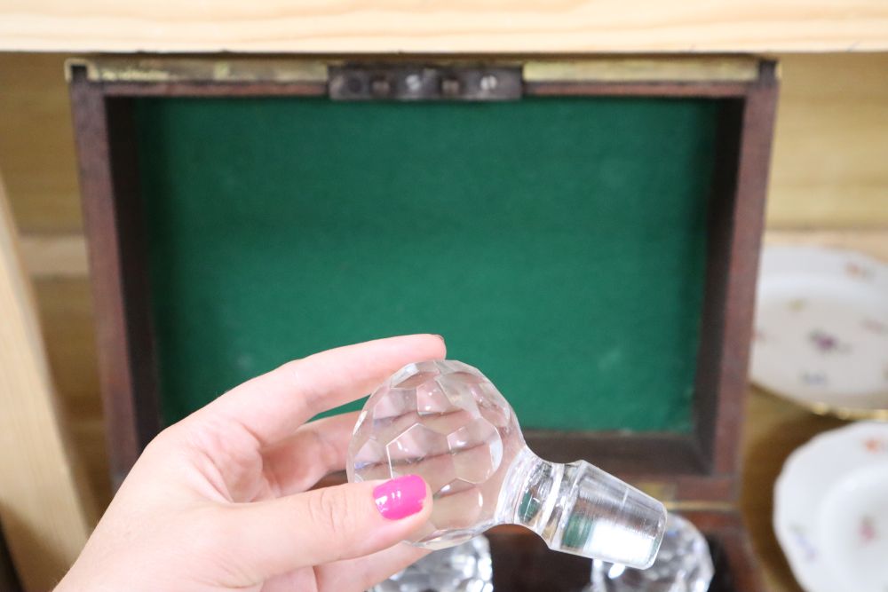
[request] Could you tell me how far apart the brass strip trim @ [321, 67] and pixel [335, 322] really are?
[A] 14 cm
[B] 8 cm
[reply] A
[request] Which of these two is further from the camera: pixel [675, 42], pixel [649, 382]?
[A] pixel [675, 42]
[B] pixel [649, 382]
[reply] B
[request] For this image, is the brass strip trim @ [321, 67] less than 80 cm away from the camera?
[A] Yes
[B] No
[reply] A
[request] How much distance separates the camera from pixel [335, 322]?
[A] 154 cm
[B] 252 cm
[C] 94 cm
[D] 57 cm
[reply] D
[request] What's the depth to pixel [713, 471]?
[A] 25 cm
[B] 53 cm
[reply] B
